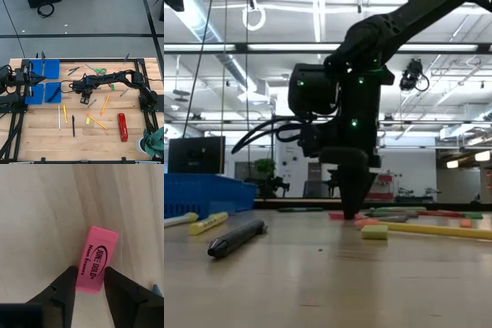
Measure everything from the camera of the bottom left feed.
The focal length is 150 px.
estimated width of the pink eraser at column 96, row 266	1.7 centimetres.
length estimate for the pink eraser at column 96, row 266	4.0 centimetres.
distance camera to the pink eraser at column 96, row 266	8.8 centimetres.
